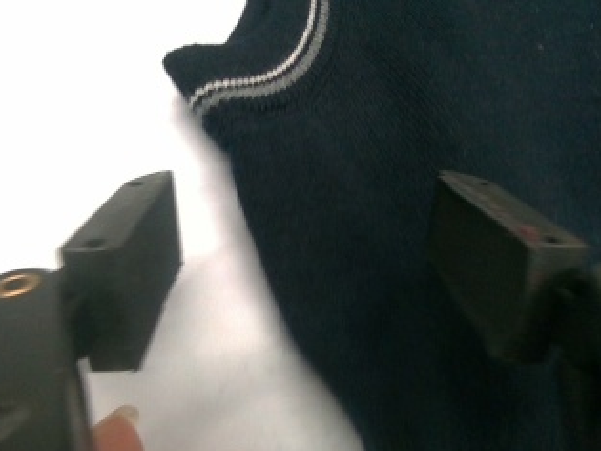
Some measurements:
pixel (x=359, y=218) z distance from camera: 12 centimetres
depth to pixel (x=193, y=264): 12 centimetres
lens-to-pixel (x=426, y=327) distance: 11 centimetres
pixel (x=336, y=295) depth estimate: 11 centimetres
closer one (pixel (x=563, y=262), pixel (x=193, y=50)): Pixel (x=563, y=262)
camera range to pixel (x=134, y=381): 11 centimetres
pixel (x=193, y=264) to pixel (x=134, y=381) straight line: 3 centimetres
